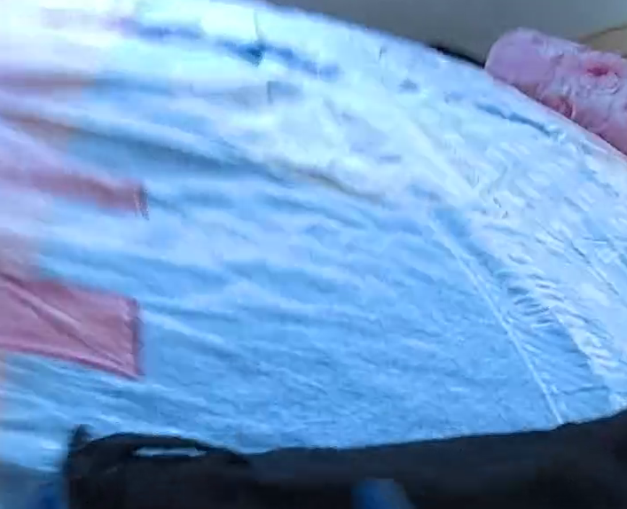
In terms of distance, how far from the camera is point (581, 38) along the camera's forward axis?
1.79 meters

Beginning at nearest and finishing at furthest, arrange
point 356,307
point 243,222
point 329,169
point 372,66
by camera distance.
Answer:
point 356,307
point 243,222
point 329,169
point 372,66

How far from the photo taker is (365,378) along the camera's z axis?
230 millimetres

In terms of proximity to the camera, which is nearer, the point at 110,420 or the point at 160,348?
the point at 110,420

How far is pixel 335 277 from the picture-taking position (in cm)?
28.9

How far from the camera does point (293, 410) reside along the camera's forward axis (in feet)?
0.66

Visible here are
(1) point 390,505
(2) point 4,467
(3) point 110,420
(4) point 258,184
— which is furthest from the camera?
(4) point 258,184

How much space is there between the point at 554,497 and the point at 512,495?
0.02m

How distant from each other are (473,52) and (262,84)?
2199 millimetres

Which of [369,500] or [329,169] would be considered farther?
[329,169]

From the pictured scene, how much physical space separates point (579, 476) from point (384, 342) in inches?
4.39

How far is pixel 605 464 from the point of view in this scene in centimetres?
19.8

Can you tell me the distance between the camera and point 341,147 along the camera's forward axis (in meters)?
0.47

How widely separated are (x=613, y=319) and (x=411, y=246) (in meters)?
0.18

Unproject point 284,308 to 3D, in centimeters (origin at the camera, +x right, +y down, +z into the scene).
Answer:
(-1.4, 2.5, 25.1)

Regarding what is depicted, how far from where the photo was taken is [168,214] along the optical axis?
0.29 meters

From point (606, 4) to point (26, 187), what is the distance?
2.15 m

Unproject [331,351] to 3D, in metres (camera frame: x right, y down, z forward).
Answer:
(0.008, 0.042, 0.237)

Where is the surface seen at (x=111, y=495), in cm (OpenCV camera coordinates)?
(-4.4, 5.3, 10.5)

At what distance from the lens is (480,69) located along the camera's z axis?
148.7cm

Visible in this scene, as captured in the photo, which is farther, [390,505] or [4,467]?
[4,467]

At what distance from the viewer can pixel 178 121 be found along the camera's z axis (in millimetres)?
397

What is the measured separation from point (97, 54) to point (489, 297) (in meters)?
0.41
